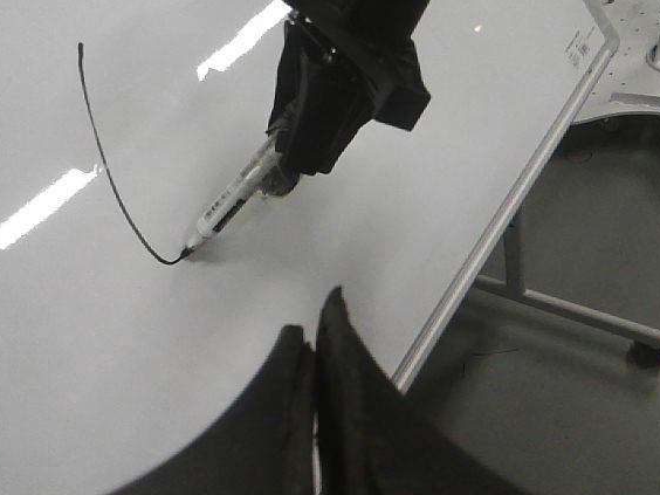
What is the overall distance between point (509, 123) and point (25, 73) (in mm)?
410

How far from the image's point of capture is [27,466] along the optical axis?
30.5cm

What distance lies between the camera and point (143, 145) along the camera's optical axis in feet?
1.189

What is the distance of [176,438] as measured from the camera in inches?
13.71

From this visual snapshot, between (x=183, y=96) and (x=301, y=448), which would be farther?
(x=183, y=96)

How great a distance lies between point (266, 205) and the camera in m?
0.400

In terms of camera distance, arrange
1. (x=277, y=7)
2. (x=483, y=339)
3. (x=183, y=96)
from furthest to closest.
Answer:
(x=483, y=339) → (x=277, y=7) → (x=183, y=96)

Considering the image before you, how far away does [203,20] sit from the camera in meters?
0.395

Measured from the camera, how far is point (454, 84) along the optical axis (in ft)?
1.685

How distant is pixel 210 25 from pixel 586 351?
3.660 feet

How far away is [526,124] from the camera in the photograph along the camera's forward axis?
1.844 ft

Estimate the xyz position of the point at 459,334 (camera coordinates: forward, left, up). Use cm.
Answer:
(134.2, -29.9, -20.0)

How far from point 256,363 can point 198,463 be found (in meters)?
0.318

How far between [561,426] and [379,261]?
0.877 m

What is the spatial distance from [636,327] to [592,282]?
169 mm

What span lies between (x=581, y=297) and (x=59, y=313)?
122.3cm

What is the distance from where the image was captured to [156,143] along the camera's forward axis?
1.202ft

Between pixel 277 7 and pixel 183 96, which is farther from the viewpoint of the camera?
pixel 277 7

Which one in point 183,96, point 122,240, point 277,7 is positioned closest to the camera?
point 122,240

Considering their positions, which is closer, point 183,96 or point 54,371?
point 54,371

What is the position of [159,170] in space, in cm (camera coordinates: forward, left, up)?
(36.5, 10.9, 4.9)

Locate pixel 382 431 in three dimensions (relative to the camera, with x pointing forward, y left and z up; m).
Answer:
(0.081, -0.007, -0.025)

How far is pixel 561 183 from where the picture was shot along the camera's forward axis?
1.561 m
